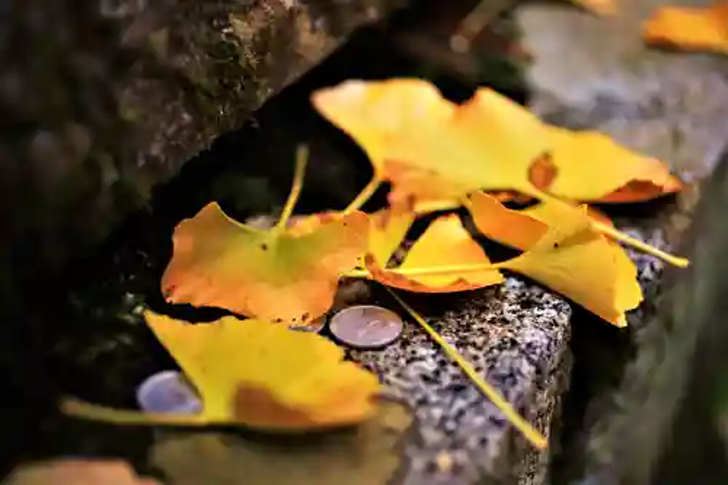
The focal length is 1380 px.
**Tell me: the yellow ginkgo leaf at (256, 376) or pixel (331, 184), which is nearer the camera? Use a full sentence.**
Between the yellow ginkgo leaf at (256, 376) and pixel (331, 184), the lens is nearest to the yellow ginkgo leaf at (256, 376).

**What distance is the silver coin at (366, 326) from the camera at? Use a full sentence.**
The camera sees the silver coin at (366, 326) at a depth of 36.6 cm.

**Estimate the true distance between the yellow ginkgo leaf at (256, 376) and pixel (331, 184). Use a full sentence.**
The distance from the yellow ginkgo leaf at (256, 376) to pixel (331, 184) is 12.4 cm.

